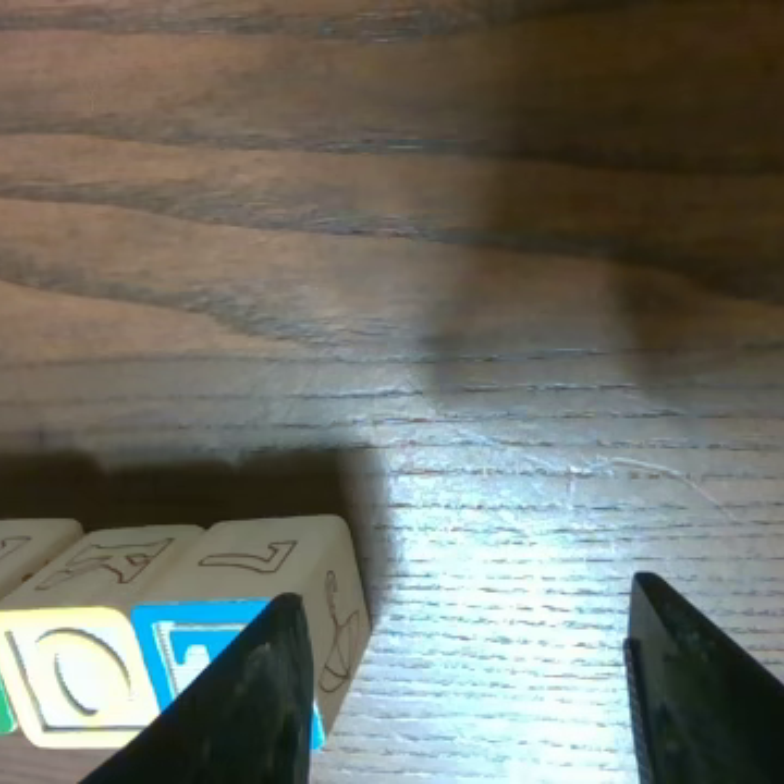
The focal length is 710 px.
Input: to reach the pale block near <68, 656> the gripper should move how much each direction in its frame
Output: Using the gripper's own axes, the move from the fingertips to the pale block near <68, 656> is 6.7 centimeters left, 2.3 centimeters down and 2.0 centimeters forward.
Input: If I'm looking through this camera, how far away is the cube near <255, 558>?
Output: Relative to the camera, the cube near <255, 558> sits at a depth of 12.5 centimeters.
Input: Relative to where the hand is now, is the cube near <255, 558> left or right?
Output: The side of the gripper that the cube near <255, 558> is on is the left.
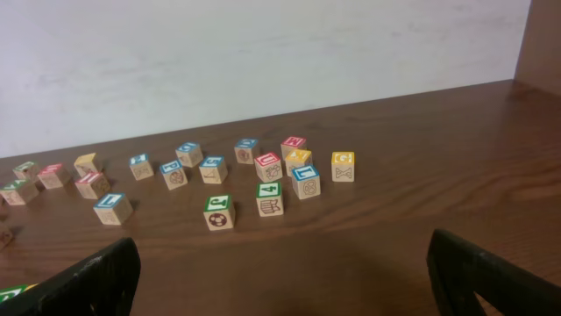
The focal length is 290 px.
Input: If I'm looking through this camera, how far away is the block near <219, 207>?
Output: Relative to the camera, the block near <219, 207> sits at a depth of 33.5 centimeters.
Input: Relative to where the hand is now, is the yellow-faced cube near <344, 159> left or right?
Output: The side of the gripper that the yellow-faced cube near <344, 159> is on is the right.
